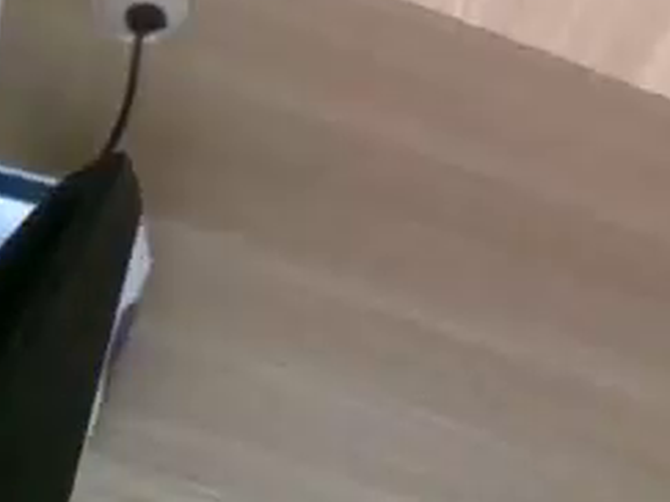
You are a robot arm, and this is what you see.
1. Could you estimate how far the spot at pixel x=95, y=133 is from the camera, in centimeters?
The depth is 49.3 cm.
2. Which is farther out, the spot at pixel x=136, y=395 or the spot at pixel x=351, y=169?
I'd go with the spot at pixel x=351, y=169.
3. Tell me if the spot at pixel x=459, y=423 is beyond 30 cm from the camera. Reply YES or NO.
YES
